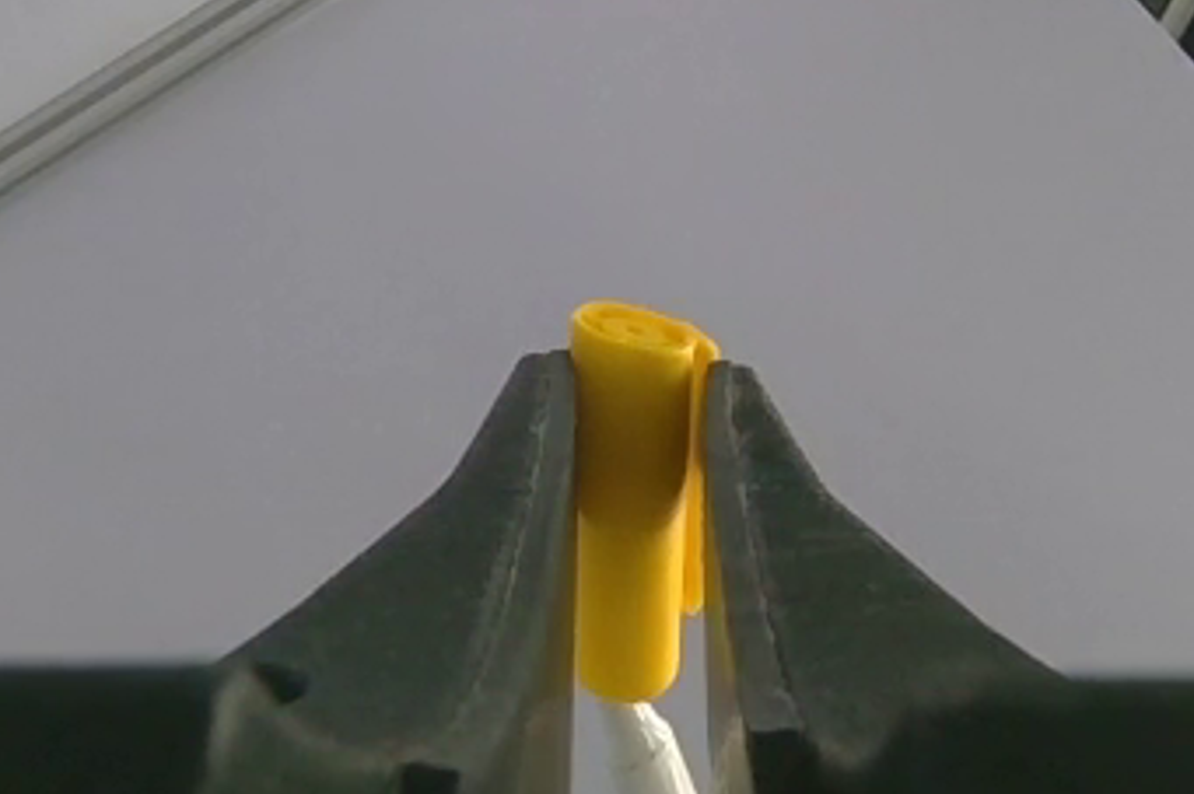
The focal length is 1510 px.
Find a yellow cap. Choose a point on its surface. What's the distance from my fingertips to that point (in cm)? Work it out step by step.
Where the fingertips would meet: at (650, 391), depth: about 14.9 cm
Yellow cap: at (639, 351), depth: about 14.1 cm
Ahead = object depth - fingertip depth = 14.1 - 14.9 = -0.8 cm
Right of the fingertips: about -0.1 cm
Down from the fingertips: about -0.5 cm
Straight-line distance = sqrt(ahead^2 + right^2 + down^2) = sqrt((-0.8)^2 + (-0.1)^2 + (-0.5)^2) = 0.9 cm
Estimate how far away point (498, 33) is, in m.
1.013
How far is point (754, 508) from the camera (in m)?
0.102
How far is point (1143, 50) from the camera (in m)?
0.974
